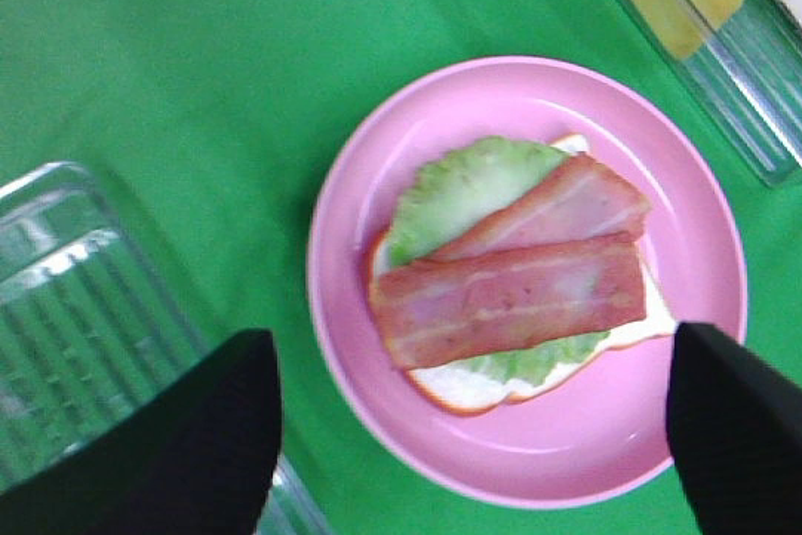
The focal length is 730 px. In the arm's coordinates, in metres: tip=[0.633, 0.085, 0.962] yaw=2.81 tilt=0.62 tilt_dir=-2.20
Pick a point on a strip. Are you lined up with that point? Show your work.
Strip: at (519, 298)
Spot straight below the gripper: (359, 362)
Gap right in the image ≈ 0.068 m
Gap up in the image ≈ 0.029 m
Image right, in the arm's axes = (cos(yaw), sin(yaw)) = (cos(2.81), sin(2.81)) = (-0.946, 0.326)
Image up, in the arm's axes = (-sin(yaw), cos(yaw)) = (-0.326, -0.946)
Move = gap right × image right + gap up × image up = 0.068 × (-0.946, 0.326) + 0.029 × (-0.326, -0.946) = (-0.074, -0.005) m
New position = tip + move = (0.633, 0.085) + (-0.074, -0.005) = (0.559, 0.080) m
Distance to move = √((-0.074)² + (-0.005)²) = 0.074 m
Lined up (within 0.02 m)? 0.074 ≥ 0.02, so no
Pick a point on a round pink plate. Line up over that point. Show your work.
Round pink plate: at (574, 446)
Spot straight below the gripper: (359, 362)
Gap right in the image ≈ 0.103 m
Gap up in the image ≈ -0.038 m
Image right, in the arm's axes = (cos(yaw), sin(yaw)) = (cos(2.81), sin(2.81)) = (-0.946, 0.326)
Image up, in the arm's axes = (-sin(yaw), cos(yaw)) = (-0.326, -0.946)
Move = gap right × image right + gap up × image up = 0.103 × (-0.946, 0.326) + (-0.038) × (-0.326, -0.946) = (-0.085, 0.070) m
New position = tip + move = (0.633, 0.085) + (-0.085, 0.070) = (0.548, 0.155) m
Distance to move = √((-0.085)² + 0.070²) = 0.110 m
Lined up to begin with (within 0.02 m)? 0.110 ≥ 0.02, so no
